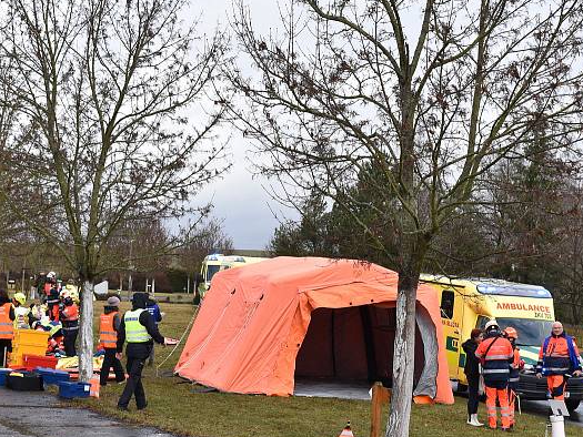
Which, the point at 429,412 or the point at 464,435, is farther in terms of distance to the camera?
the point at 429,412

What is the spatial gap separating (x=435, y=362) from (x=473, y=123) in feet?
31.0

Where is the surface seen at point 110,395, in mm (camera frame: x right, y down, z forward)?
(-2967, 2904, 16385)

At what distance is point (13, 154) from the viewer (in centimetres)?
1689

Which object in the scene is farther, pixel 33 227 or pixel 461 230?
pixel 33 227

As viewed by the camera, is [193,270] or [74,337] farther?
[193,270]

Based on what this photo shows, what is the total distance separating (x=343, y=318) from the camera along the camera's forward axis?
2307 centimetres

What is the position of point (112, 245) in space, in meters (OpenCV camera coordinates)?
(-3.22, 0.49, 18.06)

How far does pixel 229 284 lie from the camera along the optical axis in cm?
2195

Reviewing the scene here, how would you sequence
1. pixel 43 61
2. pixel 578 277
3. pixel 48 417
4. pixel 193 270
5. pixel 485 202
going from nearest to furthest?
pixel 485 202
pixel 48 417
pixel 43 61
pixel 578 277
pixel 193 270

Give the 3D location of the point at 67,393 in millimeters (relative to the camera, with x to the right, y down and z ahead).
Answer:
(-3494, 2723, 15546)

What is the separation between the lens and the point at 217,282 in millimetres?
22739

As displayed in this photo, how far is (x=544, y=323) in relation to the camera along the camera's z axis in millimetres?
21773

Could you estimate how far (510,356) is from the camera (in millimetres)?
15913

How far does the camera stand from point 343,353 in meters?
23.2

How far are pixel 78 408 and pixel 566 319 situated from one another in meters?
47.1

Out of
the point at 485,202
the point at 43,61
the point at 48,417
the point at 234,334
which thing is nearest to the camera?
the point at 485,202

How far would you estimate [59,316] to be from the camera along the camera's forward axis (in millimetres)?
22128

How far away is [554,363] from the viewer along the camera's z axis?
16.6 metres

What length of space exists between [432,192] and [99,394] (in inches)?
320

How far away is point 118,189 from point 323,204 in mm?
7148

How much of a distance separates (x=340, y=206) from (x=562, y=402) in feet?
9.63

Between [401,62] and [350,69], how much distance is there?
63 centimetres
